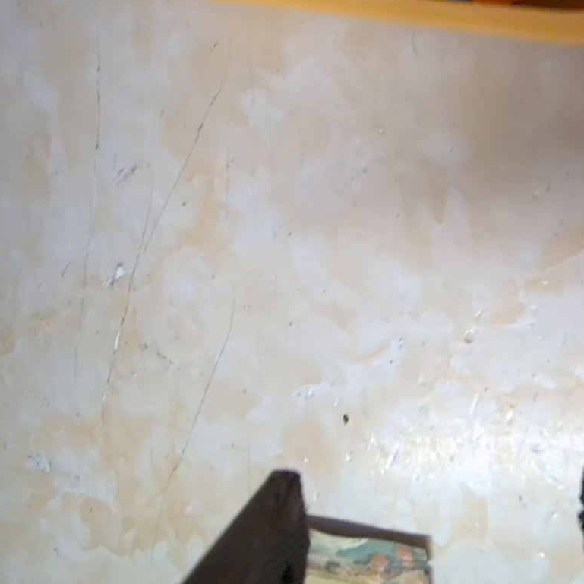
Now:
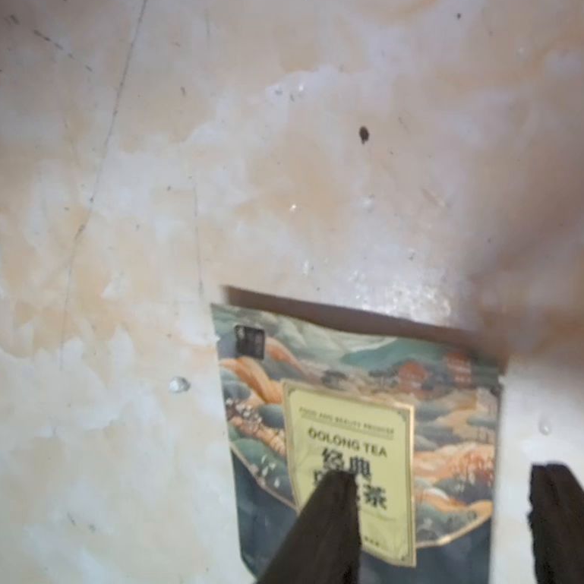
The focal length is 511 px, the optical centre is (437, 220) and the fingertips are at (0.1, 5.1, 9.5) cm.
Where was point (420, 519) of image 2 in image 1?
out of view
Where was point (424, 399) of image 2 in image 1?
[386, 578]
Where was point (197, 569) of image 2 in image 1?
out of view
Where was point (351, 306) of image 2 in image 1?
[341, 518]
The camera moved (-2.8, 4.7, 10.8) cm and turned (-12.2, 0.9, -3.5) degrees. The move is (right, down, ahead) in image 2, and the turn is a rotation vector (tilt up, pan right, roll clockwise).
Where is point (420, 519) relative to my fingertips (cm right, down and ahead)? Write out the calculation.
Same point in image 1: out of view, so can't triangulate
Depth: about 13.7 cm
Right of the camera: about -0.5 cm
Down from the camera: about 7.5 cm
From the fingertips = (right, down, depth) - fingertips = (-0.5, 7.5, 13.7) - (0.1, 5.1, 9.5) = (-0.6, 2.4, 4.2) cm
Would the fingertips close on that exact spot? no
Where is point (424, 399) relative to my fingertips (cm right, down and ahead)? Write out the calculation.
Same point in image 1: (386, 578)
Lens distortion: small
Corrected for the turn = (386, 578) rotated by (12.2, -0.9, 3.5) degrees = (368, 432)
Shift in x = 368 - 424 = -56 px
Pixels from centre = 368 - 437 = -69 px
Depth = (focal length * move right - pixels from centre * move ahead) / shift = (511 * (-2.8) - (-69) * 10.8) / (-56) = (-1430.8 - (-745.2)) / (-56) = -685.6 / (-56) = 12.2 cm
Right of the camera: about -0.3 cm
Down from the camera: about 4.0 cm
From the fingertips = (right, down, depth) - fingertips = (-0.3, 4.0, 12.2) - (0.1, 5.1, 9.5) = (-0.4, -1.1, 2.7) cm
Would the fingertips close on that exact spot? no
